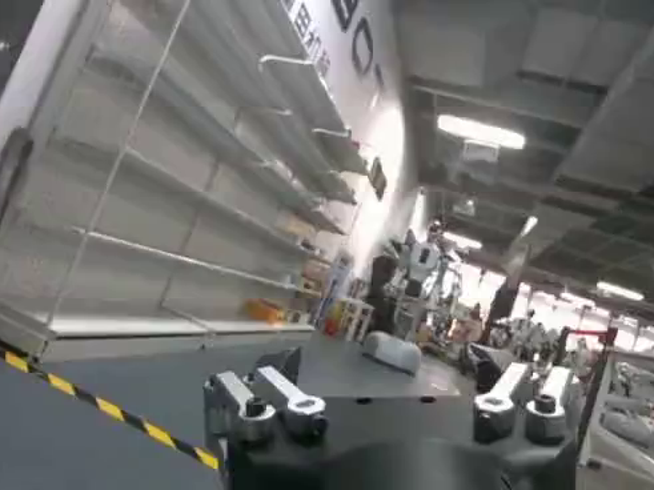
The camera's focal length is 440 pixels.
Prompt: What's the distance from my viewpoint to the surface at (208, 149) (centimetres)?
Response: 241.1 centimetres.

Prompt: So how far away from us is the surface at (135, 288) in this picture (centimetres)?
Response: 219.0 centimetres.

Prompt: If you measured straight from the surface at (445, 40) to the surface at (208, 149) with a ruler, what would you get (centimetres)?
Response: 341.4 centimetres.

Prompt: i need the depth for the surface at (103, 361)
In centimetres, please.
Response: 166.8 centimetres.

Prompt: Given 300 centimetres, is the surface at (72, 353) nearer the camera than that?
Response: Yep.

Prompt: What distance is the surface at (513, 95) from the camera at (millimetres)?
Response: 5139 millimetres.

